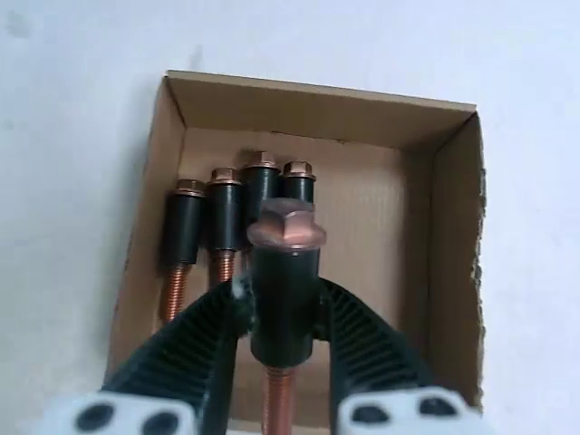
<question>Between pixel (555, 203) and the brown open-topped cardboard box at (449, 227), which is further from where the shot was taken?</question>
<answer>pixel (555, 203)</answer>
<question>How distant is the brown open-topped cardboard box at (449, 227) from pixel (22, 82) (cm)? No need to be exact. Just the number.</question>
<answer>23</answer>
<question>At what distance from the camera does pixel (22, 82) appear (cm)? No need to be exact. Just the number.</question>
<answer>22</answer>
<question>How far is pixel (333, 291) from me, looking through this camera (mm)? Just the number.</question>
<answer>123</answer>
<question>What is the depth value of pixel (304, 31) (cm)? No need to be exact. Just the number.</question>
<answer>23</answer>
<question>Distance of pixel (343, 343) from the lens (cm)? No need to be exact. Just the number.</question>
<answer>10</answer>
